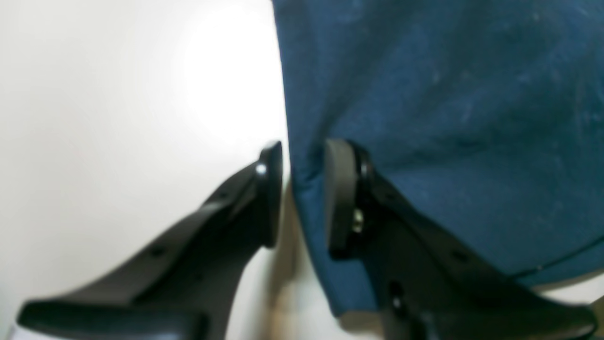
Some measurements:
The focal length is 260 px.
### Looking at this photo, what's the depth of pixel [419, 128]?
It's about 12.7 cm away.

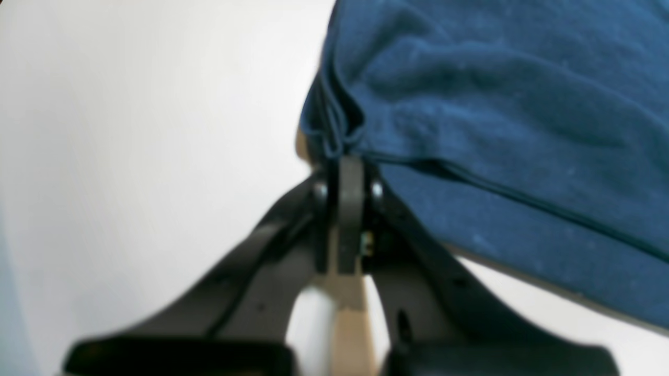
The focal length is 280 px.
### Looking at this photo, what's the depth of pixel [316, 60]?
It's about 12.5 cm away.

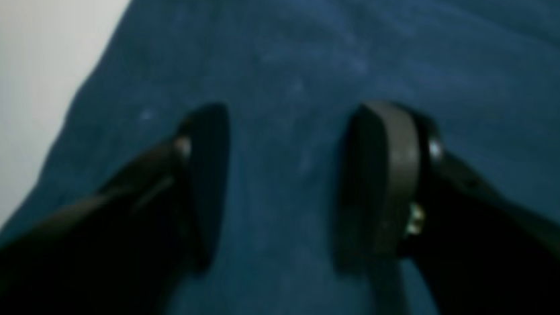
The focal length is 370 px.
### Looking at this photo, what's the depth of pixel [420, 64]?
It's about 13.1 cm away.

